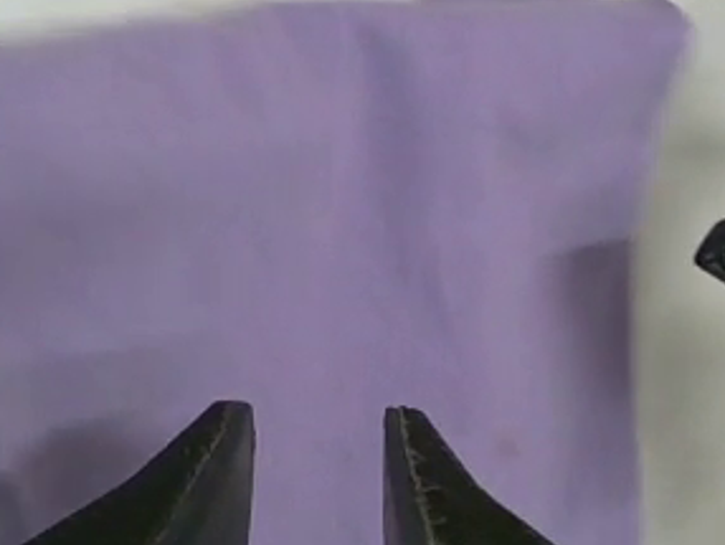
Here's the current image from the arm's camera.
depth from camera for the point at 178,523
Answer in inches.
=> 3.8
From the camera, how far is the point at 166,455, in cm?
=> 11.9
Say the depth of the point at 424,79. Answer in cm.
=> 24.8
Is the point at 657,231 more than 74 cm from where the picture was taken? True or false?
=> false
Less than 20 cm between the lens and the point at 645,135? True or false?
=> false
